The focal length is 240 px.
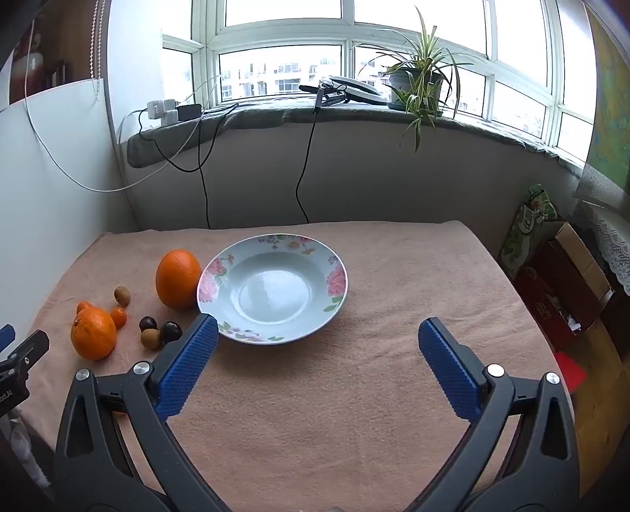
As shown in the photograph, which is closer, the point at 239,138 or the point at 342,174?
the point at 239,138

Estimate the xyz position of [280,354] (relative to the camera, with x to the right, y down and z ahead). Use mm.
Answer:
(-36, 108, 229)

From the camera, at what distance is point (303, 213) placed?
1.850 feet

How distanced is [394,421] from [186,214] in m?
0.607

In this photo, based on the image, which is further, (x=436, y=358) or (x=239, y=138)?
(x=239, y=138)

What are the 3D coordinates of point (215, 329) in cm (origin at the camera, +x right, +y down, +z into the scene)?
(-4.8, 3.8, 10.2)

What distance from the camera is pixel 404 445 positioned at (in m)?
0.146

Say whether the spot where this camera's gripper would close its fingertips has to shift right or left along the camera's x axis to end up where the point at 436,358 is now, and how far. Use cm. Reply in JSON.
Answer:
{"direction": "right", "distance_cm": 4.8}

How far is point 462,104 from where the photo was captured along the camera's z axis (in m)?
1.084

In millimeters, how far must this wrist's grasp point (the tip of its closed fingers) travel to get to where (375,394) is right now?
127

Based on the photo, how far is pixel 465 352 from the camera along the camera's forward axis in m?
0.072

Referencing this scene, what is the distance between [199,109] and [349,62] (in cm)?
87.4

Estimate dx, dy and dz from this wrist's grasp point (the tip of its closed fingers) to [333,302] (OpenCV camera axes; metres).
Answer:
(0.017, 0.021, 0.128)

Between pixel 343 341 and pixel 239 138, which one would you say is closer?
pixel 343 341

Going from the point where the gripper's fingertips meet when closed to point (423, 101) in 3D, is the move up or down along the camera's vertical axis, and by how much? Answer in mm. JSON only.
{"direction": "up", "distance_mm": 300}

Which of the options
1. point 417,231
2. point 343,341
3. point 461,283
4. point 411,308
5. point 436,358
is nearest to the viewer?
point 436,358

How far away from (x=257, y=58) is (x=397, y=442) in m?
1.449

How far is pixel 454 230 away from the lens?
0.409 metres

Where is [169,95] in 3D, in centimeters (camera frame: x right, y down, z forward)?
(-59.3, -61.8, 69.4)

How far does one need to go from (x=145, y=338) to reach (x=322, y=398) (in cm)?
20.7

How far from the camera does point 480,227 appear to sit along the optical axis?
62.6 centimetres

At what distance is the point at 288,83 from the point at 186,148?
2.908ft

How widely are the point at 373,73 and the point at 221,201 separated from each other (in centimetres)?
105.4

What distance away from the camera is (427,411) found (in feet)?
0.553

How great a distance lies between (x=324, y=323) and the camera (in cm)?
22.7

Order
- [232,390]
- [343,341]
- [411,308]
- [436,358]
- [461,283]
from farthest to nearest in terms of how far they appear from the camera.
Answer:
[461,283] → [411,308] → [343,341] → [232,390] → [436,358]

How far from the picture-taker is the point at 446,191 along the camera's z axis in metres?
0.553
